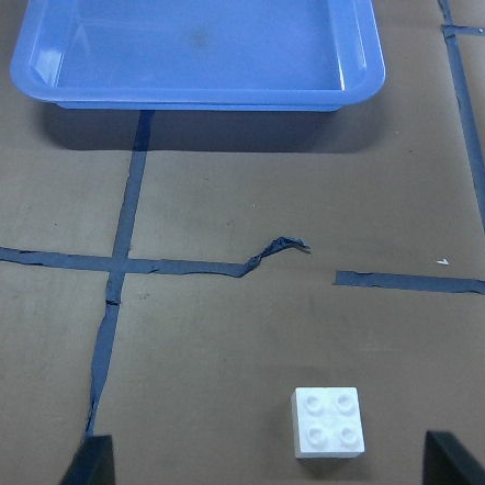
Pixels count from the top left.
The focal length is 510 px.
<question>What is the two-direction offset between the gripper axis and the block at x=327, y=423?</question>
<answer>36 millimeters to the right, 30 millimeters down</answer>
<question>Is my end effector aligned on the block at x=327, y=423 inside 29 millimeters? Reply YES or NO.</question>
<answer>NO</answer>
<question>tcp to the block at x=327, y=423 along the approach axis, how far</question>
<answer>87 millimeters</answer>
